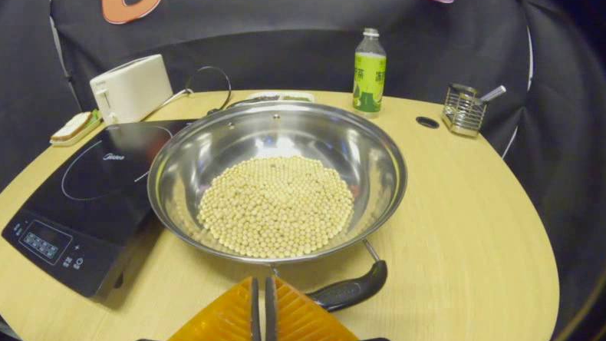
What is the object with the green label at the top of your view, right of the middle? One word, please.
Bottle
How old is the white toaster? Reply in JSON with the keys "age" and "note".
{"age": null, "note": "The photo can't show how old the toaster is."}
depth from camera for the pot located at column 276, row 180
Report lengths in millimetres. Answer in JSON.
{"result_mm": 309}
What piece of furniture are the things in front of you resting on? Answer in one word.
Table
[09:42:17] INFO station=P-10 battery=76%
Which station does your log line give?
The log line gives the station as P-10.
